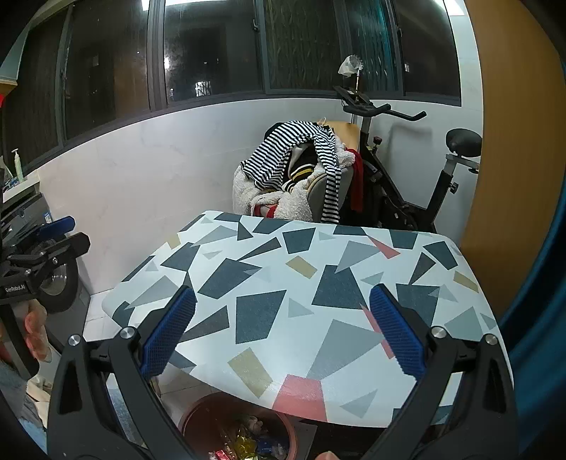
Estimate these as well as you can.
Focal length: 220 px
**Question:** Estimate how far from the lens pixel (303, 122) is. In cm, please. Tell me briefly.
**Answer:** Close to 101.5 cm.

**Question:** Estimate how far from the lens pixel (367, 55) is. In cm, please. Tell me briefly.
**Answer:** Close to 132.8 cm.

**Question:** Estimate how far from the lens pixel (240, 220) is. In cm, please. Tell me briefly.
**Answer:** Close to 81.6 cm.

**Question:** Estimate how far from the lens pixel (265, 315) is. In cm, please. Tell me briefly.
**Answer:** Close to 41.6 cm.

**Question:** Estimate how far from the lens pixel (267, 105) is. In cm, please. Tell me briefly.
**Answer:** Close to 122.2 cm.

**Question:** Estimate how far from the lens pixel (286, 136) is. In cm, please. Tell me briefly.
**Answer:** Close to 101.4 cm.

